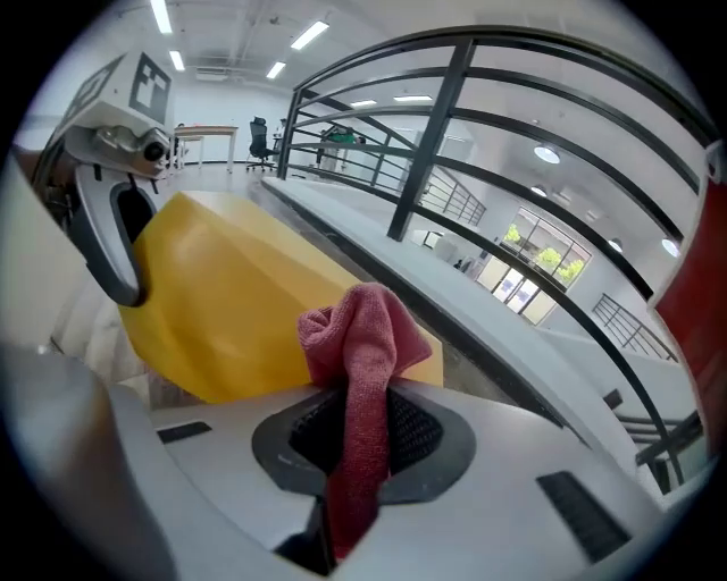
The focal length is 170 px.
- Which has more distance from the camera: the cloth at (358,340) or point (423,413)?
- The cloth at (358,340)
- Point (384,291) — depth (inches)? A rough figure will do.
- Roughly 4 inches
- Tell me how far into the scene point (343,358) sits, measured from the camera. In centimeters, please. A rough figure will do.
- Roughly 9 centimeters
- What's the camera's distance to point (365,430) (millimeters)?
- Roughly 71 millimeters
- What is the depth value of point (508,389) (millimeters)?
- Roughly 318 millimeters
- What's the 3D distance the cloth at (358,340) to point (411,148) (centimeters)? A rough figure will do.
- Roughly 303 centimeters
